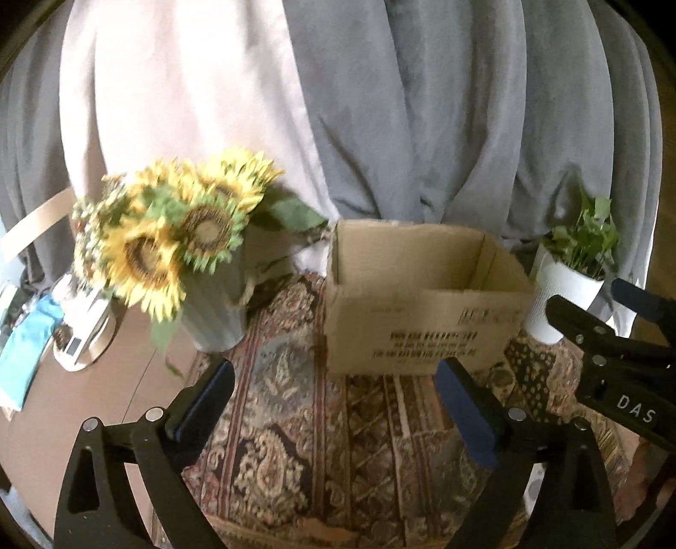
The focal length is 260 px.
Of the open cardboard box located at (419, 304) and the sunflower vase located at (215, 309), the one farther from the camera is the sunflower vase.
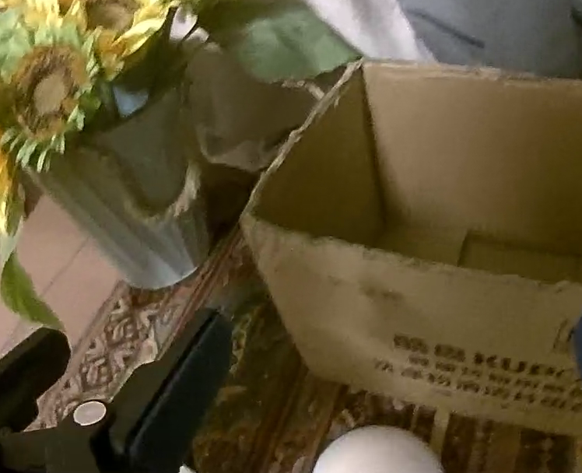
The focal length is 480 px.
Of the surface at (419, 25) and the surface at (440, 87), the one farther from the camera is the surface at (419, 25).
